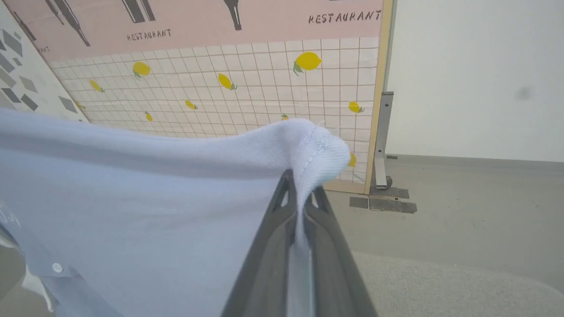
<question>Is pixel (473, 51) in front of pixel (439, 101), as seen from the camera? (Y/N)</question>
<answer>Y</answer>
<question>What distance is pixel (246, 39) from the camera at, in mm?</question>
<answer>681 mm</answer>
<question>Of pixel (274, 65) and pixel (383, 7), which lies nearer to the camera?</question>
<answer>pixel (383, 7)</answer>
<question>Using depth, how far is pixel (274, 65) from pixel (508, 55), in mm?</question>
<answer>713 mm</answer>
<question>Depth to pixel (508, 55), please. I need it in mm.</question>
<answer>668 mm</answer>
